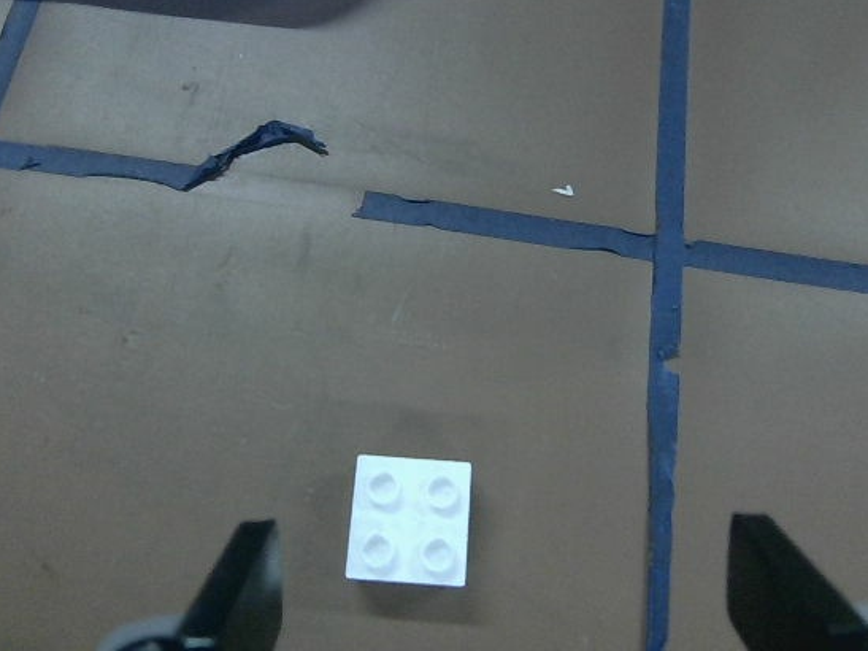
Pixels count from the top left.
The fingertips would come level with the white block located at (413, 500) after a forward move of 4.0 cm.
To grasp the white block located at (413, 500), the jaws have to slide left.
